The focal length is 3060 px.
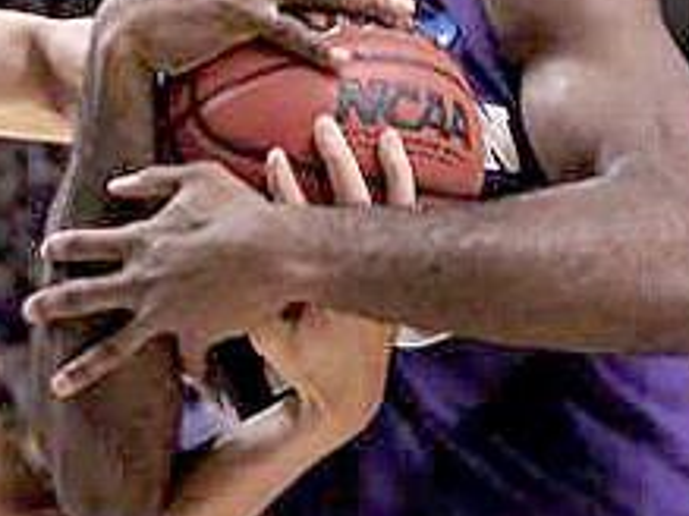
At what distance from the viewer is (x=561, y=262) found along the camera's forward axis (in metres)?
2.75

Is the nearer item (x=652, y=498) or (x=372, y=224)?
(x=372, y=224)

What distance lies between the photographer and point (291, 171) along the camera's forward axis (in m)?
2.74

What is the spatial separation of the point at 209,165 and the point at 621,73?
46 centimetres

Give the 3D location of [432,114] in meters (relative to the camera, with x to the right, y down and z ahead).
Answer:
(0.08, -0.13, 2.80)

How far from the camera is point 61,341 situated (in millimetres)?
2811

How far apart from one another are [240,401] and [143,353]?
0.59 meters

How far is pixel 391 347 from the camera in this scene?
3104 millimetres

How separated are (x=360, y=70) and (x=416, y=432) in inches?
23.8

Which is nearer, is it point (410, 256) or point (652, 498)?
point (410, 256)

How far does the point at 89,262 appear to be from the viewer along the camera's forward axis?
2.76 meters

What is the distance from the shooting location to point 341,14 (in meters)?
2.77

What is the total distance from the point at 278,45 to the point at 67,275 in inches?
11.6

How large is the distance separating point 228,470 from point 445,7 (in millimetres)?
543

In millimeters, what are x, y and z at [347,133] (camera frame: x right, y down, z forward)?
(3, -111, 2746)

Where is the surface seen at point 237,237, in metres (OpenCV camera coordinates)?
(-0.09, -0.02, 2.68)

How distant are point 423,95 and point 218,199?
225 mm

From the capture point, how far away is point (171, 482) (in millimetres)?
2977

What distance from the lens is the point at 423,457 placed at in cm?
325

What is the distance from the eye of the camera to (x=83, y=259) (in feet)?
9.02

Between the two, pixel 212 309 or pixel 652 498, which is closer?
pixel 212 309
